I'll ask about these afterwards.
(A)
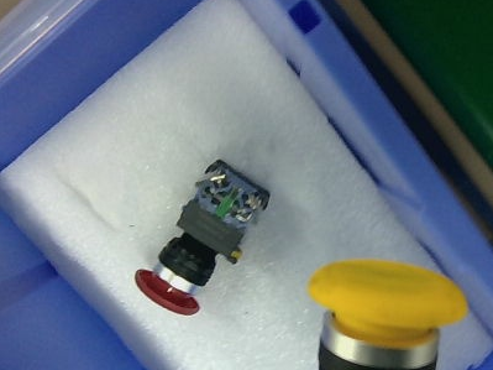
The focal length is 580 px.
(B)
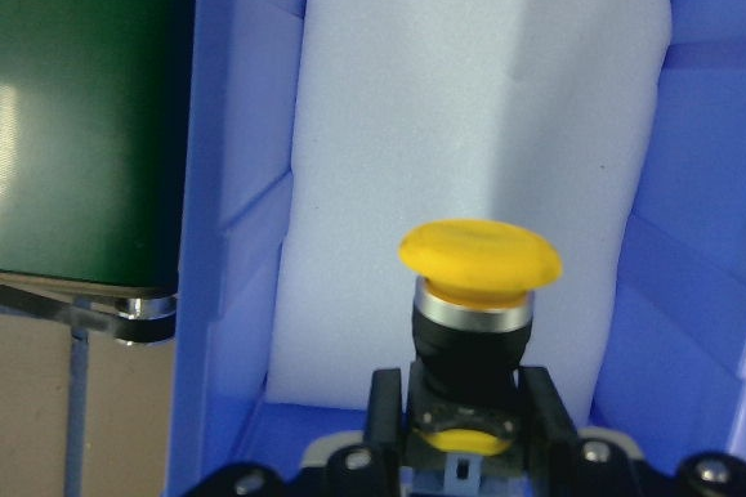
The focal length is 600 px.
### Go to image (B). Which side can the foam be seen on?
right

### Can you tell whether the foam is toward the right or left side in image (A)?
left

